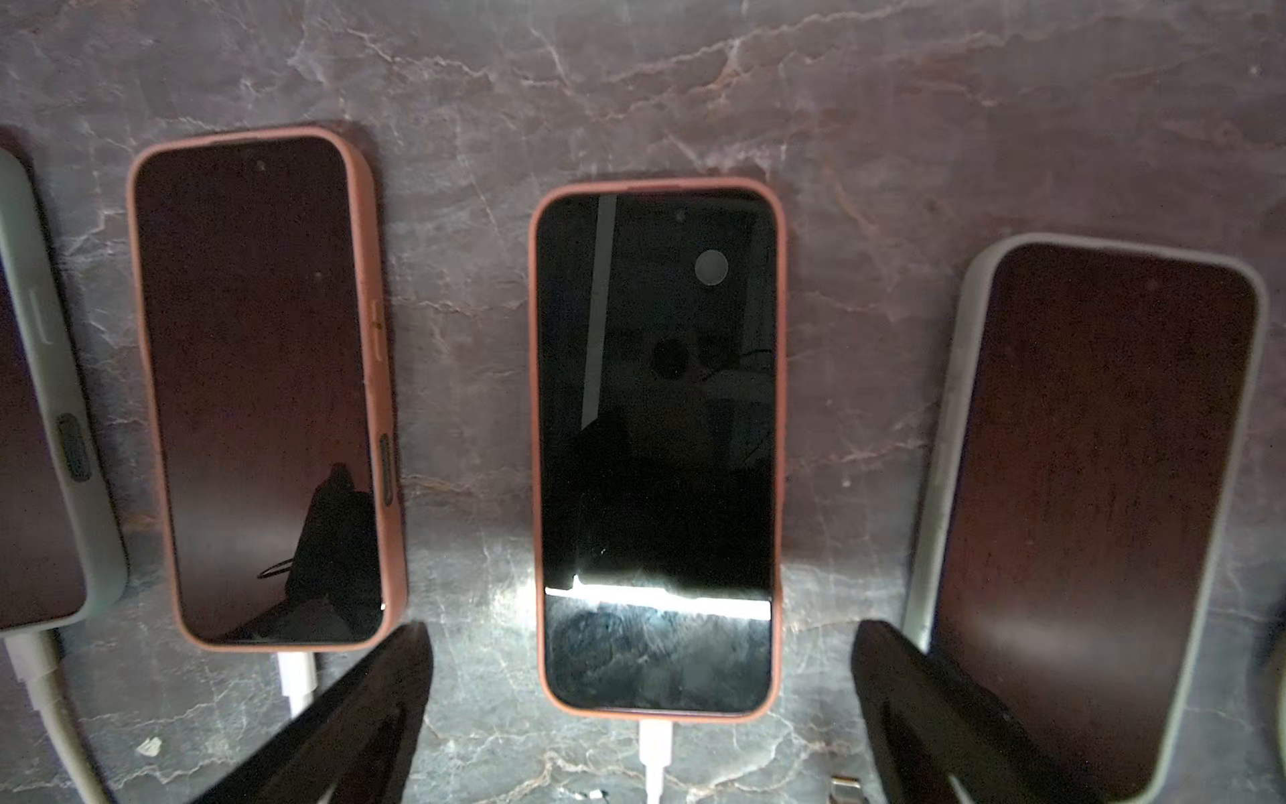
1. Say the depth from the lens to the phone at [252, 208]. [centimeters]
13.6
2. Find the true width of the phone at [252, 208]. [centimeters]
7.7
